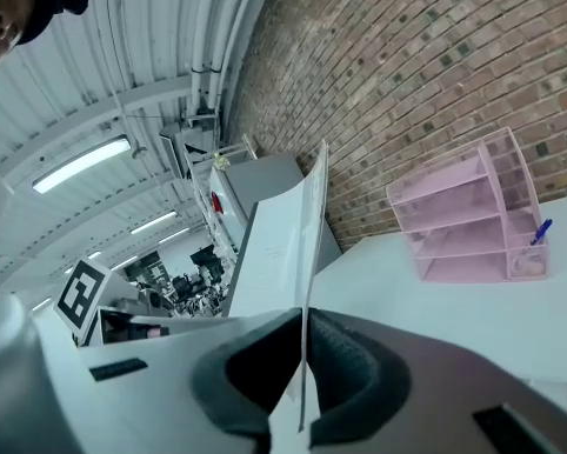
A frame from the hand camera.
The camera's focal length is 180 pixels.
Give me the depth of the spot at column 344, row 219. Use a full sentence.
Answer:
Seen from the camera, the spot at column 344, row 219 lies at a depth of 111.3 cm.
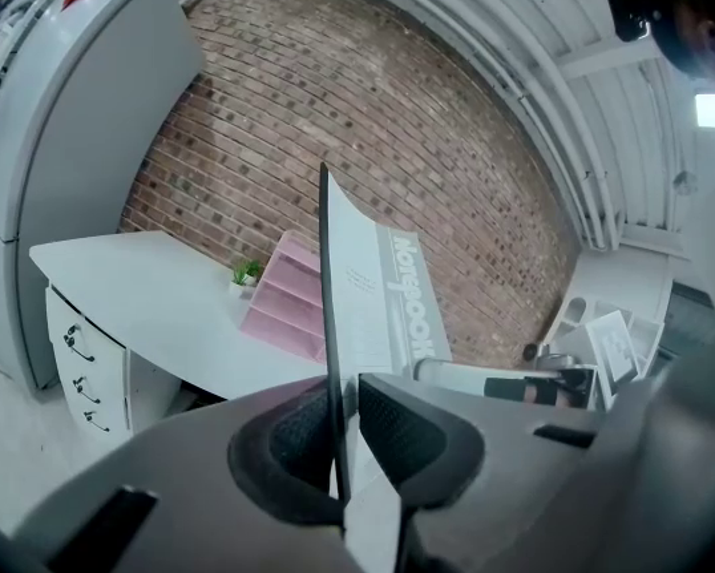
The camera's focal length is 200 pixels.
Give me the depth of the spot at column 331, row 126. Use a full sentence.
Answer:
Seen from the camera, the spot at column 331, row 126 lies at a depth of 70.7 cm.
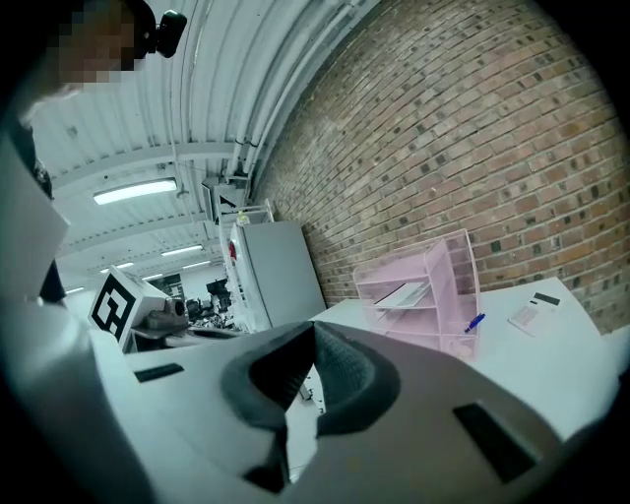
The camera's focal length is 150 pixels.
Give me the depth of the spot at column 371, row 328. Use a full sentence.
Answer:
Seen from the camera, the spot at column 371, row 328 lies at a depth of 42.2 cm.
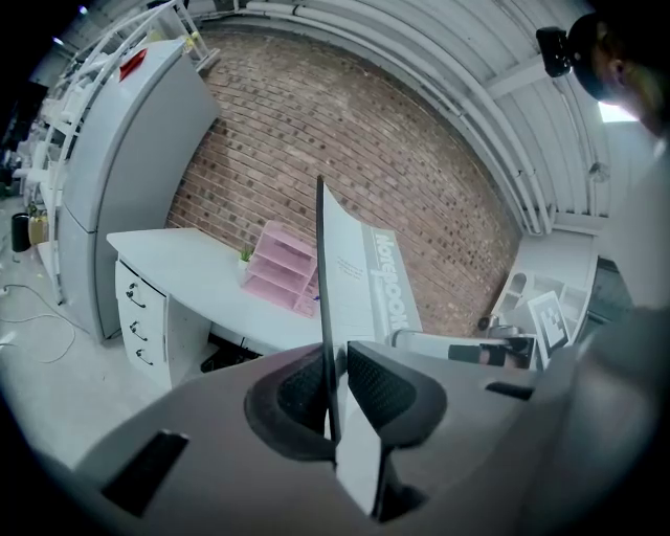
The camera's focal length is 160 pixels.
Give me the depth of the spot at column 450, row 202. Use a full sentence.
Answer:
Seen from the camera, the spot at column 450, row 202 lies at a depth of 108.5 cm.
